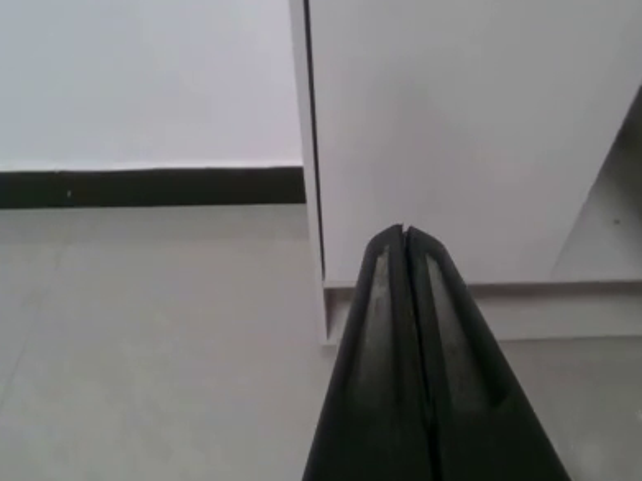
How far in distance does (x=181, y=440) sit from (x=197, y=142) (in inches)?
16.83

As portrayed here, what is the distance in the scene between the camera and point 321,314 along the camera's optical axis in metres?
0.668

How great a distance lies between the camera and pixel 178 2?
2.229 feet

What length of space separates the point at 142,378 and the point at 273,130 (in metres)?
0.395

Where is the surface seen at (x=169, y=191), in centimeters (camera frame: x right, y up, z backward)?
(-24.1, 7.7, -87.2)

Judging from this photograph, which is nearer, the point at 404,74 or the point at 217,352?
the point at 404,74

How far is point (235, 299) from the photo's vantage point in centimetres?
78.5

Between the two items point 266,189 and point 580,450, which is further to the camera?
point 266,189

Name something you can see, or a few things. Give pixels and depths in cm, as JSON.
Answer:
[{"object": "floor", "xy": [84, 375], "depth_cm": 72.1}]

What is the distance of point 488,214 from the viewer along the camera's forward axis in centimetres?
53.1

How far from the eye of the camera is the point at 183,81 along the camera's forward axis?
29.63 inches

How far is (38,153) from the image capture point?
839 millimetres

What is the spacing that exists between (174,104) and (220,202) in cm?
17.5

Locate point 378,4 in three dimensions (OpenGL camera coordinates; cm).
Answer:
(4.0, 16.7, -38.3)

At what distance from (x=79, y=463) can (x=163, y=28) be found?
1.796 ft

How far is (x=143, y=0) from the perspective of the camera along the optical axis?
67.9cm

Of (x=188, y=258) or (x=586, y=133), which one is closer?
(x=586, y=133)

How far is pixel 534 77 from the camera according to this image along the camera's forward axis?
1.382 feet
